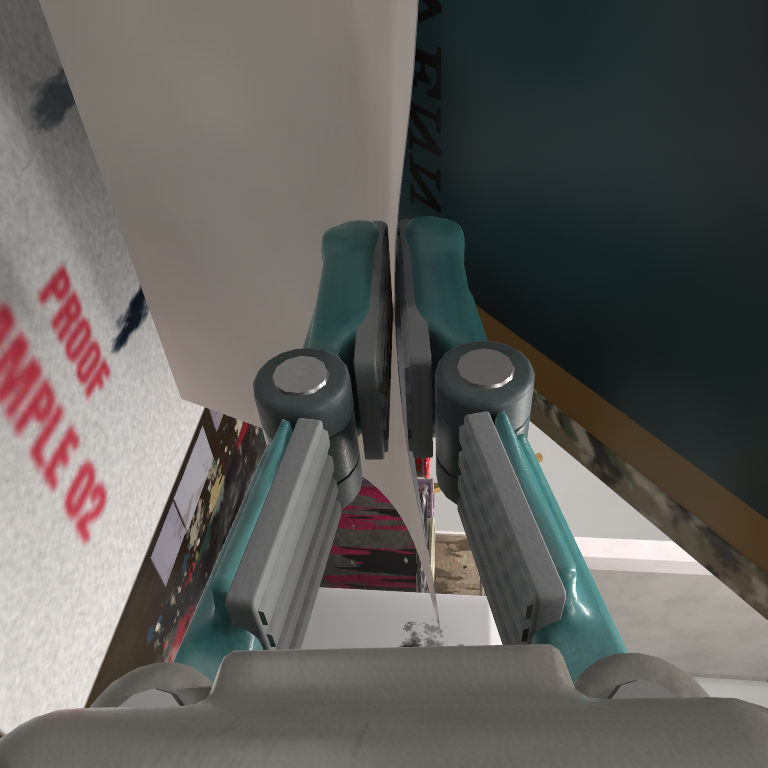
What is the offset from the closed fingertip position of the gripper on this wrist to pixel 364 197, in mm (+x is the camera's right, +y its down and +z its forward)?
(-7, -28, 22)

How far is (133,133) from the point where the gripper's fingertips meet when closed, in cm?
11.1

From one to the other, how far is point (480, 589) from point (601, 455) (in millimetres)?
510

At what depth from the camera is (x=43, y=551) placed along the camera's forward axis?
0.259m

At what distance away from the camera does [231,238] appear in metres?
0.203

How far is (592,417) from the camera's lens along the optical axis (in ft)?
1.451

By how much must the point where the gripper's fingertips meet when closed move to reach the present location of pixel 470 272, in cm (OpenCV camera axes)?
(6.1, -6.6, 35.7)

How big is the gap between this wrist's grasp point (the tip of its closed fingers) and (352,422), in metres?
0.036

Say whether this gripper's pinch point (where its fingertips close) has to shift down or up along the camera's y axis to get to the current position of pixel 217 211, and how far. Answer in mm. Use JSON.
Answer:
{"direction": "up", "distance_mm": 35}

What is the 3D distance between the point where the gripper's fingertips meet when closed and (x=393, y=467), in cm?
9.1

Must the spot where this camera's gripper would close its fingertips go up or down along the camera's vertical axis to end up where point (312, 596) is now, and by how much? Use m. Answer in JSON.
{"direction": "down", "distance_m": 0.046}

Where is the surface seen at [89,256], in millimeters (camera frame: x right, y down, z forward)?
(-125, -54, 287)

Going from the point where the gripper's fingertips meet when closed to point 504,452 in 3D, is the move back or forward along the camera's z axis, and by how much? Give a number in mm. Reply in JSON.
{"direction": "back", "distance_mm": 45}

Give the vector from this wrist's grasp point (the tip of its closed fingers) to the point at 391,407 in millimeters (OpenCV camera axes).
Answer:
(0, 22, 62)

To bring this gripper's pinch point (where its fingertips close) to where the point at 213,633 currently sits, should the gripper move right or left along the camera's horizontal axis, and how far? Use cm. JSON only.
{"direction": "left", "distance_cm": 2.3}

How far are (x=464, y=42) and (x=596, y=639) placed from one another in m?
0.394

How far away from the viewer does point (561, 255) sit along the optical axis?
0.403m

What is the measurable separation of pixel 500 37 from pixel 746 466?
0.868 feet

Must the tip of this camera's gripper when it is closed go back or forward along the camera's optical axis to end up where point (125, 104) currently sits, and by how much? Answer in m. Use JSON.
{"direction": "forward", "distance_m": 0.054}

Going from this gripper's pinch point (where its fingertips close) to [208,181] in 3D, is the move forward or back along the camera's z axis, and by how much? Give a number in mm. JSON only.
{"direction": "forward", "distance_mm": 57}
